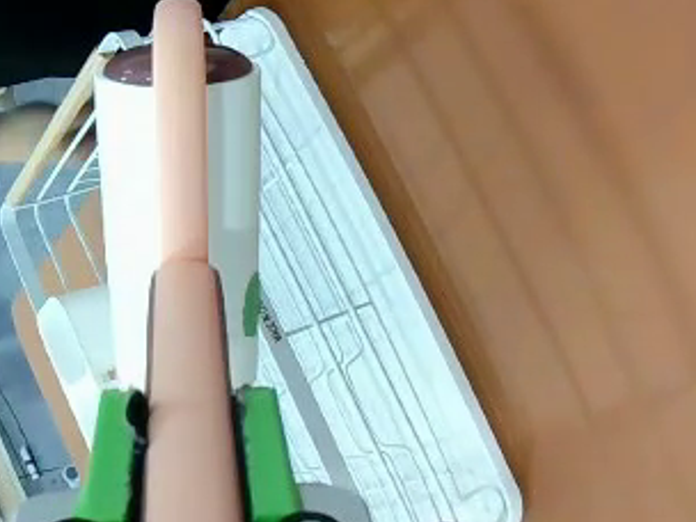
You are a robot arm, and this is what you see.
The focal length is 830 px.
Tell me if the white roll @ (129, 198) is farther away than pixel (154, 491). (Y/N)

Y

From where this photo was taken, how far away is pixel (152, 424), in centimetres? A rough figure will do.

Around 15 cm.

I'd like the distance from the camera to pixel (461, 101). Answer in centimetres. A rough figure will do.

Estimated at 51 cm.

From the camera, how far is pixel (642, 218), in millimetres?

That's 443 mm.

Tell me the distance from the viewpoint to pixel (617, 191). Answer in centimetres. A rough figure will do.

That's 45 cm.

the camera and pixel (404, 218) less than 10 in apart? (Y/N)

N

